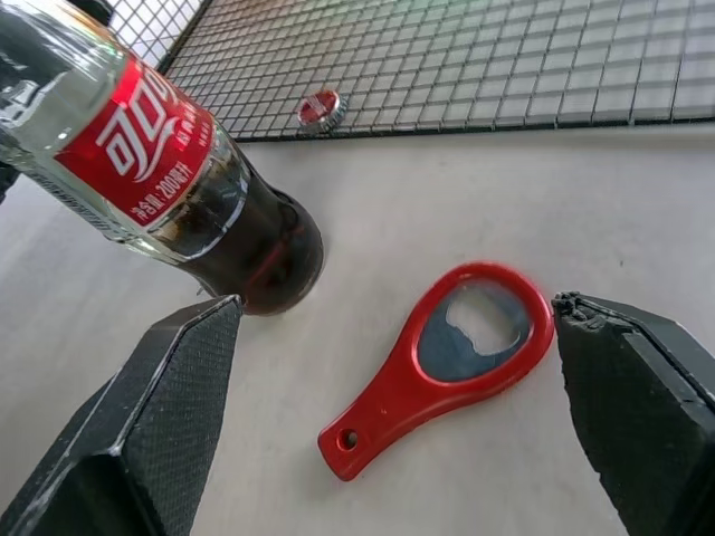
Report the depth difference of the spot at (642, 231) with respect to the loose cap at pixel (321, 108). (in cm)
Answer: about -9.9 cm
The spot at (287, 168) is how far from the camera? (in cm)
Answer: about 23.8 cm
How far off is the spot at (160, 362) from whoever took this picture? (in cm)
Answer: about 6.8 cm
